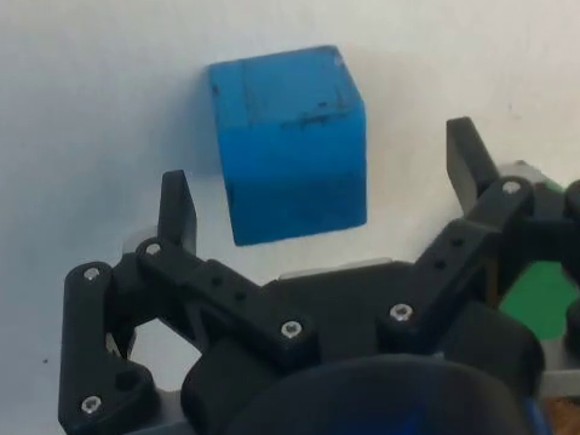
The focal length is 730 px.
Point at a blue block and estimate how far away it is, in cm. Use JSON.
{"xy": [288, 108], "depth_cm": 23.4}
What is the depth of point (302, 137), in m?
0.231
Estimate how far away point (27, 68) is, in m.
0.276
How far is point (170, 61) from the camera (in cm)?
27.8
